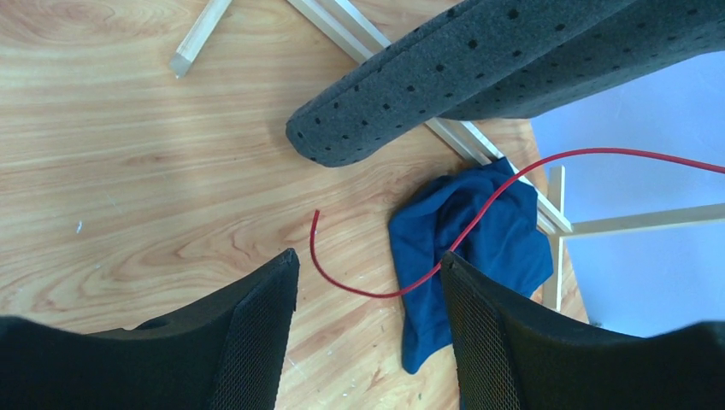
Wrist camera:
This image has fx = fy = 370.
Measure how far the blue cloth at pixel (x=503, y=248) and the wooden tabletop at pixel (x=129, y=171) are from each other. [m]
0.373m or so.
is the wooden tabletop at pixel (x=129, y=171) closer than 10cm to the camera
nope
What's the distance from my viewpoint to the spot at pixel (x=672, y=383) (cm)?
Close to 3.8cm.
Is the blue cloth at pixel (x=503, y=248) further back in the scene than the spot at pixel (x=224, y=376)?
yep
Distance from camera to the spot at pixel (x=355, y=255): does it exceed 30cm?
yep
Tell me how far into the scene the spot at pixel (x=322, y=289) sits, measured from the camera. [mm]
It's 327mm away.
